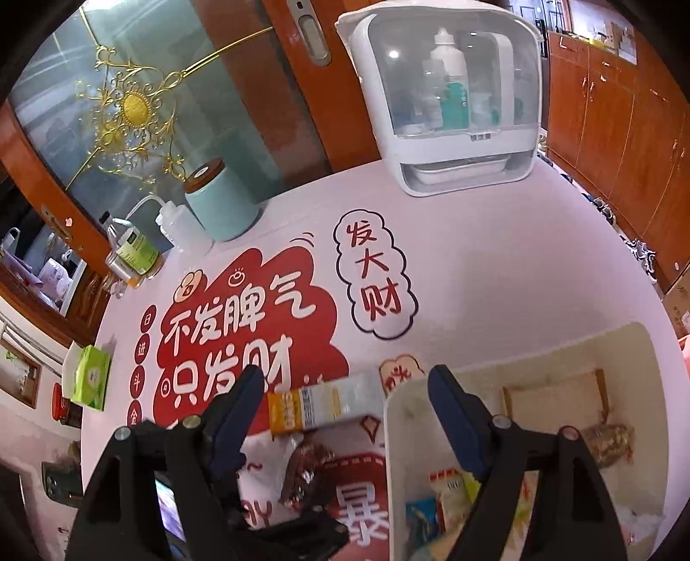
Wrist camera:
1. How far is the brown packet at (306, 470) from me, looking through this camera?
Approximately 20.6 centimetres.
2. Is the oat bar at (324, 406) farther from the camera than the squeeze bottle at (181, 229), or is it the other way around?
The squeeze bottle sits farther back.
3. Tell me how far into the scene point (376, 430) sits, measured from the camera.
About 22.8 centimetres.
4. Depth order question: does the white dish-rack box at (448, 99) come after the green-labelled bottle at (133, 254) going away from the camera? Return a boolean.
false
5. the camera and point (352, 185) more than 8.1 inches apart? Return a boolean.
true
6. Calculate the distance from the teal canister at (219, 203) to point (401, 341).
Best guess: 36.4 centimetres.
